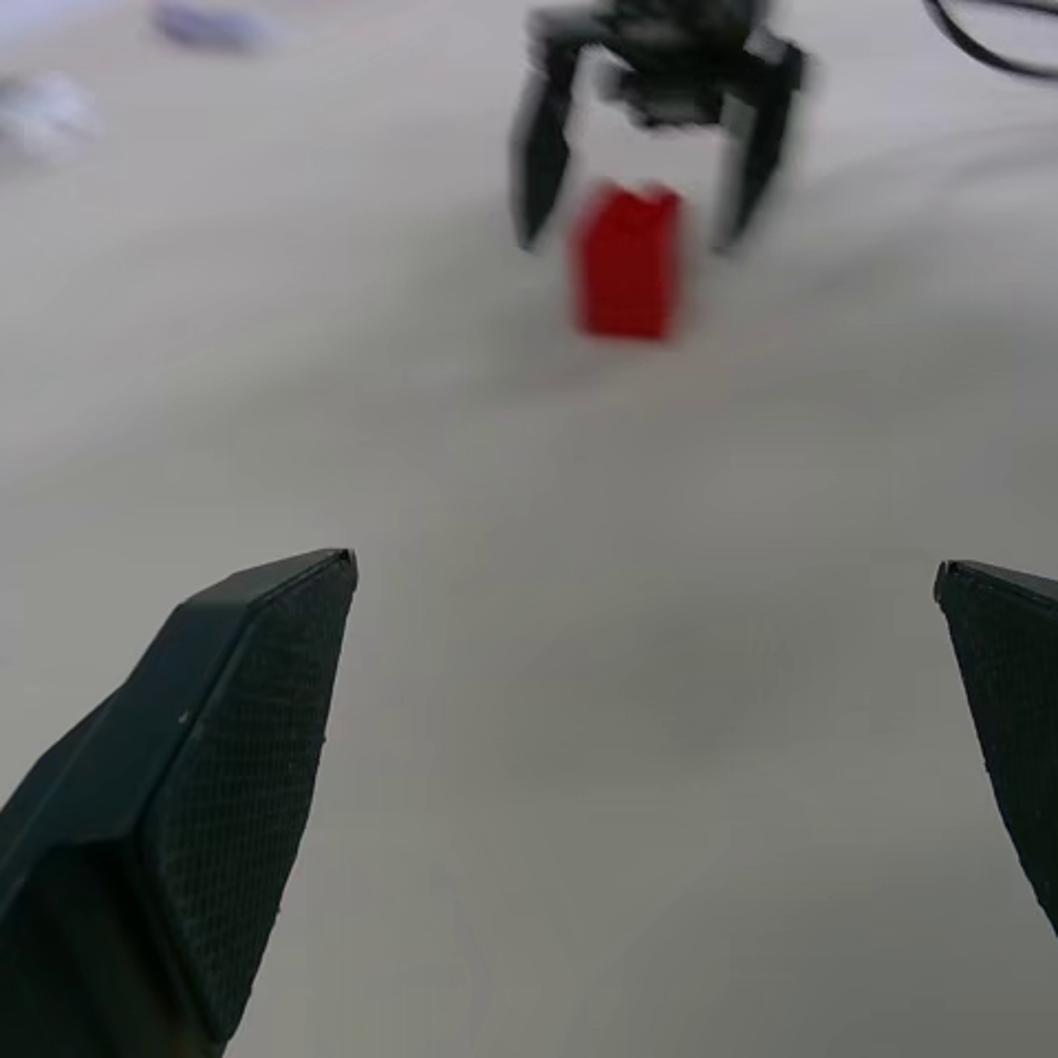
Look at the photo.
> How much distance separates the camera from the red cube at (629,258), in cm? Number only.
27.4
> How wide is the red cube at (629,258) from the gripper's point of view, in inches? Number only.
1.3
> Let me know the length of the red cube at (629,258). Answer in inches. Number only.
1.9
